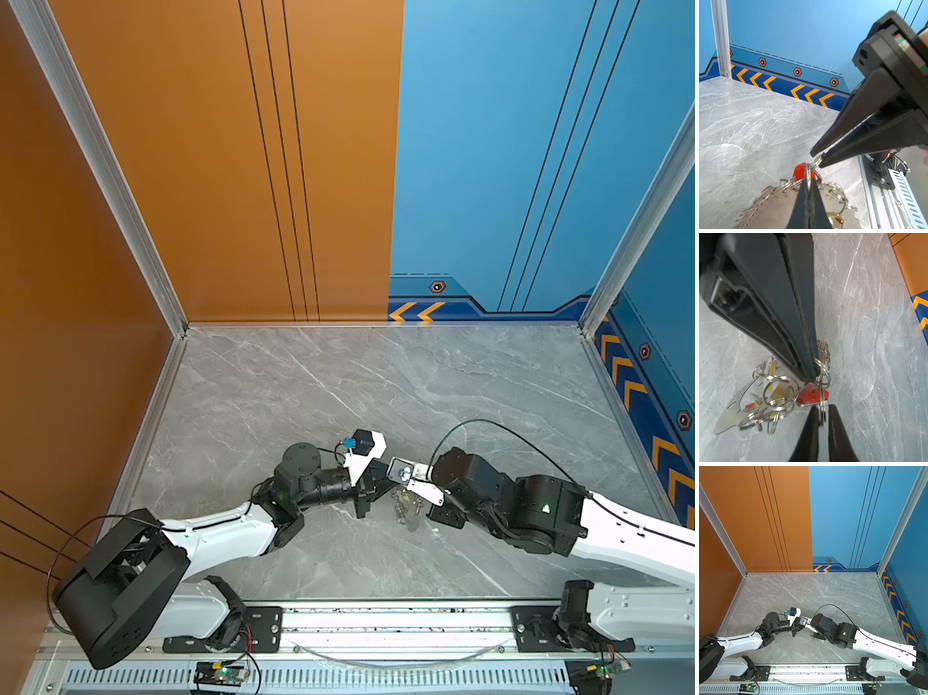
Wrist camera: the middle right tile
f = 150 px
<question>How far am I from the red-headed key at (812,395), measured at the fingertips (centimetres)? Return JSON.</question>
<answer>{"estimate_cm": 1.1}</answer>
